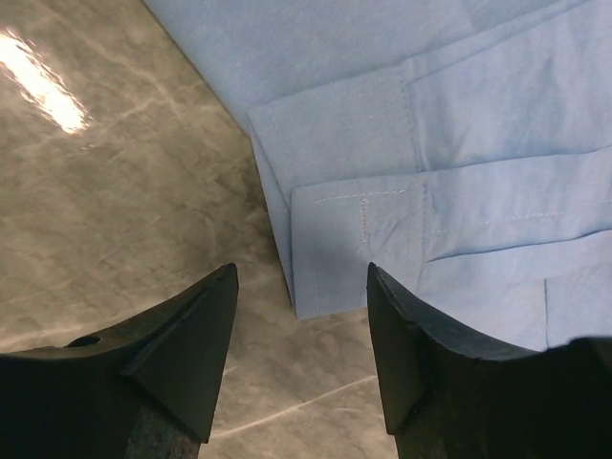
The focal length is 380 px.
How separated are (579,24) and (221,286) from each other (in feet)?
0.52

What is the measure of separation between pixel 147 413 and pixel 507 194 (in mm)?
152

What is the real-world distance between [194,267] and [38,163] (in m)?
0.06

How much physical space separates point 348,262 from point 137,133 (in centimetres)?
9.6

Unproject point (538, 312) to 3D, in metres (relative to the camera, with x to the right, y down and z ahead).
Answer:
(0.126, 0.047, 0.207)

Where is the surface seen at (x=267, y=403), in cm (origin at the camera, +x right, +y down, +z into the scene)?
(-2.3, 8.8, 18.7)

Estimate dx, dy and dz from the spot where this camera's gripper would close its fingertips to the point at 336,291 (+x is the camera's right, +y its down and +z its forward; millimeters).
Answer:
(15, 10, 19)

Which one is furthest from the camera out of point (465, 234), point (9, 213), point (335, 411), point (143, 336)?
point (335, 411)

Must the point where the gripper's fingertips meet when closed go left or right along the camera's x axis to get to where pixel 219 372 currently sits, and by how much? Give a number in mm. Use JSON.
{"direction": "left", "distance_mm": 25}

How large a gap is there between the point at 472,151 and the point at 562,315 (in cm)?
12.5

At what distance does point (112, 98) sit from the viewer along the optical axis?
0.12 metres

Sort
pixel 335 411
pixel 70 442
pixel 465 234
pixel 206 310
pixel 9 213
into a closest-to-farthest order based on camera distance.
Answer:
pixel 70 442 < pixel 206 310 < pixel 9 213 < pixel 465 234 < pixel 335 411

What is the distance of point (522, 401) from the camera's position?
0.04m

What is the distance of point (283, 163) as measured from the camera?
0.451 feet

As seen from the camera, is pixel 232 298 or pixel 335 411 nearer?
pixel 232 298

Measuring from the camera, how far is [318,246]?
0.16m

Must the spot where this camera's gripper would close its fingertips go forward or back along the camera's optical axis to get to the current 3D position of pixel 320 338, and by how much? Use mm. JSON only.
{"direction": "forward", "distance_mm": 32}

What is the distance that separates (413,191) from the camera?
0.15 m

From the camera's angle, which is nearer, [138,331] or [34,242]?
[138,331]

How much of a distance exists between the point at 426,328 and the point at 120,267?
0.12 m

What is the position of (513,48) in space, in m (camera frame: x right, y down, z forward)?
(0.073, -0.066, 0.137)

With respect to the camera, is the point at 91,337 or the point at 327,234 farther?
the point at 327,234

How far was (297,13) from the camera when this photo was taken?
0.407 ft

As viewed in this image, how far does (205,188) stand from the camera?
0.464ft

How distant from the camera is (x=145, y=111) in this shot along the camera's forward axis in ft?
0.41

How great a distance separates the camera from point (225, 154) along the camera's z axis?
0.14m

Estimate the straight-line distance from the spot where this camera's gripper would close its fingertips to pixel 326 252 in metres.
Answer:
0.02
